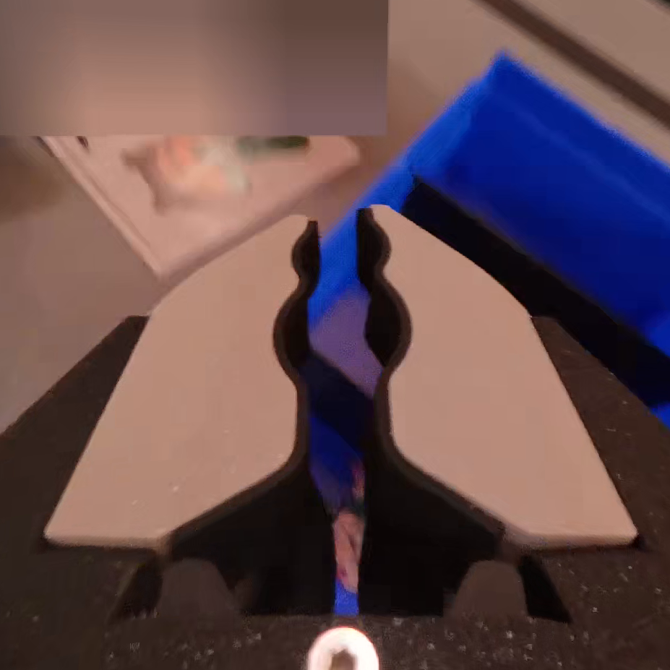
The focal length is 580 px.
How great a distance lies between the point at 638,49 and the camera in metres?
0.55

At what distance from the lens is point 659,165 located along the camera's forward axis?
0.32 meters

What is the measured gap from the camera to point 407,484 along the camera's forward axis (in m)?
0.07

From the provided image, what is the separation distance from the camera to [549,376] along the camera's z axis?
0.08 metres

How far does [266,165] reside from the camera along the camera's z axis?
0.40 meters

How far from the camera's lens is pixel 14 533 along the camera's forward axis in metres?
0.07

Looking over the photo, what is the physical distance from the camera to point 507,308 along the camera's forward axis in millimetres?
96

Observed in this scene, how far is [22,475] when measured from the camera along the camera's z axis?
7.3cm

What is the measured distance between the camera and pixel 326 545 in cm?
30.4
